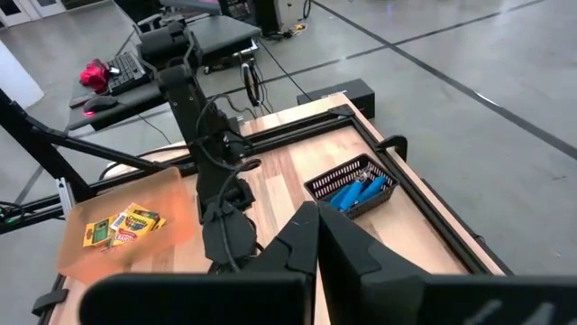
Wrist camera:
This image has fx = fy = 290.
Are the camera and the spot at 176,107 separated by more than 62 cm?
no
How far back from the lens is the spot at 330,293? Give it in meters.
Approximately 0.082 m.
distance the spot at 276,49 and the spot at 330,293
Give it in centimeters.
Close to 411.4 cm.
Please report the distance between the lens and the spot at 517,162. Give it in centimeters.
It's 174.9 cm away.
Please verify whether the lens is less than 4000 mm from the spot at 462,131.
yes
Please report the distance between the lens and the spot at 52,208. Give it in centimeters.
Roughly 73.7 cm from the viewpoint.
